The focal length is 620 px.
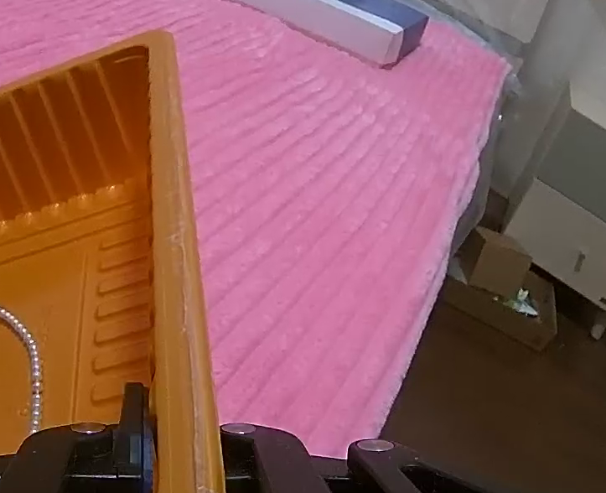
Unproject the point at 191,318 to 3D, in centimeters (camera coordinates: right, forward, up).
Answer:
(-2.1, 11.9, -1.4)

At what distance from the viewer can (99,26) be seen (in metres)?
0.634

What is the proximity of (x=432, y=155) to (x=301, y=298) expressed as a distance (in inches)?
11.85

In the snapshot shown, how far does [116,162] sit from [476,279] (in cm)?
120.4

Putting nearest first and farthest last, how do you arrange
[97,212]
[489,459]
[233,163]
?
[97,212] → [233,163] → [489,459]

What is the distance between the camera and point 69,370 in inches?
8.01

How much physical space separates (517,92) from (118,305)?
1488mm

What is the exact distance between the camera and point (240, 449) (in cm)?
9.9

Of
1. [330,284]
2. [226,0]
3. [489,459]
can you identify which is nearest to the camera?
[330,284]

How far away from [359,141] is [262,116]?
9.7cm

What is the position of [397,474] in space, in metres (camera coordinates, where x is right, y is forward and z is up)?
(0.014, 0.081, -0.030)

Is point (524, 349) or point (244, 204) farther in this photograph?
point (524, 349)

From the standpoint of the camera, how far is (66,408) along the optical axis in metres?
0.189

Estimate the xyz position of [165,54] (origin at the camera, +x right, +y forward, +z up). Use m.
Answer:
(-0.053, 0.240, 0.077)

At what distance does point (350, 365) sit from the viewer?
35.3 centimetres

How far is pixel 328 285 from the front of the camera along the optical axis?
40.4cm

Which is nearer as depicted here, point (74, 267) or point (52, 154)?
point (74, 267)

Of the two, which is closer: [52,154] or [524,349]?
[52,154]

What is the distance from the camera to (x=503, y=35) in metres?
1.490

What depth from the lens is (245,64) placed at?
66.6cm

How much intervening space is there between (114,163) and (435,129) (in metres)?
0.477

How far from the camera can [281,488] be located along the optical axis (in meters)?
0.079

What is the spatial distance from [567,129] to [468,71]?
46.4 centimetres
